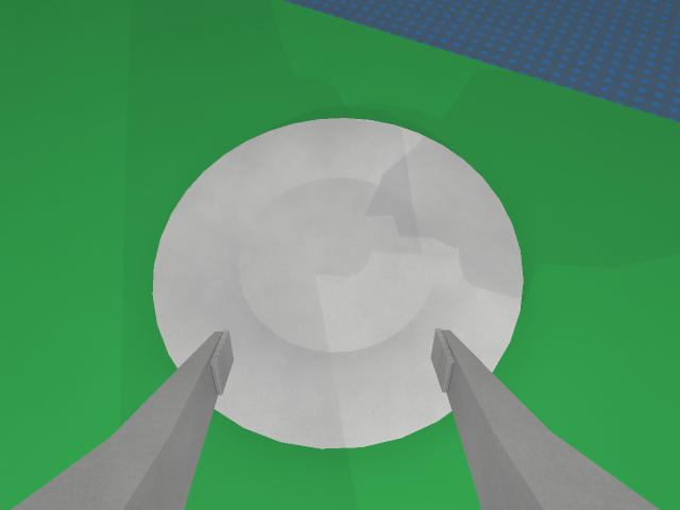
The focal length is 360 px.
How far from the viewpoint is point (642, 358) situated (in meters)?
0.17

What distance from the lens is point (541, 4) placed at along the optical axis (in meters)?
1.66

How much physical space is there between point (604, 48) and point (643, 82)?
231 millimetres

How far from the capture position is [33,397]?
17.2 cm

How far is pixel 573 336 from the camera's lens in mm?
178

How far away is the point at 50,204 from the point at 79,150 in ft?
0.15

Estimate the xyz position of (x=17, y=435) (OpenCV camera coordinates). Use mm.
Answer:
(-147, 82, 165)

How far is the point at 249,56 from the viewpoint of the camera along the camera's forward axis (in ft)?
0.96

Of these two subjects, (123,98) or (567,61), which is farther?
(567,61)

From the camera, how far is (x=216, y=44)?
0.30 meters

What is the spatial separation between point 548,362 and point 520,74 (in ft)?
0.71

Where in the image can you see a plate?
[337, 278]

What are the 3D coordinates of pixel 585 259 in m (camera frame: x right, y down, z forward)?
(0.135, 0.003, 0.198)

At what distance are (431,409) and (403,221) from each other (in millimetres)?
102

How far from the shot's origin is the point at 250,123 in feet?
0.84

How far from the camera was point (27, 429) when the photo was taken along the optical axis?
0.17 metres
